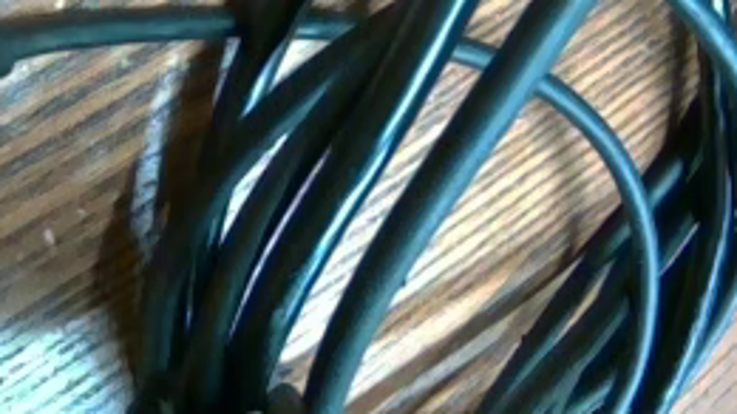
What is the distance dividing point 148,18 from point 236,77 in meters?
0.012

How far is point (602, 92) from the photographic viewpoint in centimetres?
14.4

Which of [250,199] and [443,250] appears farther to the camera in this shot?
[443,250]

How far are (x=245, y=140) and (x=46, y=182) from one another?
2.1 centimetres

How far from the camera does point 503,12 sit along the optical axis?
0.120m

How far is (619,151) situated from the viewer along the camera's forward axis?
5.34 inches

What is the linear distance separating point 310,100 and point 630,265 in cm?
7.5

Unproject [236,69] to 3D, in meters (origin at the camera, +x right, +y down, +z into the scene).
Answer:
(-0.014, -0.015, 0.098)

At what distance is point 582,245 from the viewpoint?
0.527ft

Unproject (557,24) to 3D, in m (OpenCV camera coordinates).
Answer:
(0.016, -0.015, 0.079)

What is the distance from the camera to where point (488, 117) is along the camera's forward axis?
0.081 metres

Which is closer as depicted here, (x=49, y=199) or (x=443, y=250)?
(x=49, y=199)

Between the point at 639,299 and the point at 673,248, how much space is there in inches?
0.50

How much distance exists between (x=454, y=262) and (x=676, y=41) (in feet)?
0.162

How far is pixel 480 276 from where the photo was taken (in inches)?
5.79

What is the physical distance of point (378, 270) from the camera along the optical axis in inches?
3.38

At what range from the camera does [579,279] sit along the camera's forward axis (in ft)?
0.509

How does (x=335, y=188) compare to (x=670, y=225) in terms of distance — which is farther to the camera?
(x=670, y=225)

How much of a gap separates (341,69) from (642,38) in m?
0.069

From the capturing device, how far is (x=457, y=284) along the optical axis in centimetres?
14.5

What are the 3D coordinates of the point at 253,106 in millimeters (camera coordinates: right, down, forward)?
(-12, -11, 98)
